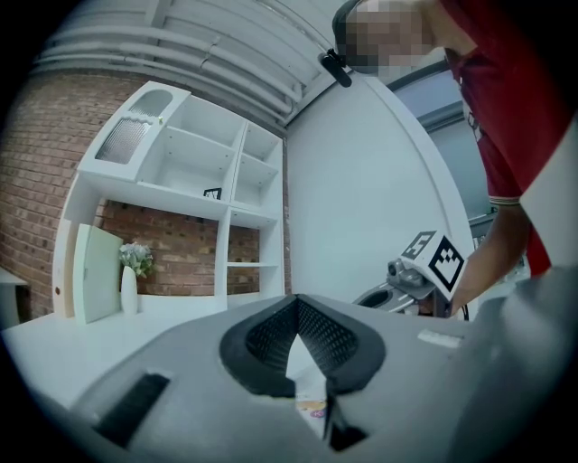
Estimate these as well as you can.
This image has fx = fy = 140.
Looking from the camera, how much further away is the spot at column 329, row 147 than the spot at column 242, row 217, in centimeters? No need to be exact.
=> 30 cm
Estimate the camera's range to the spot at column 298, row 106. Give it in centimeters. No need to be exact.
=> 116 cm
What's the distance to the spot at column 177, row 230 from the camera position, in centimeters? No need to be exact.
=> 63 cm
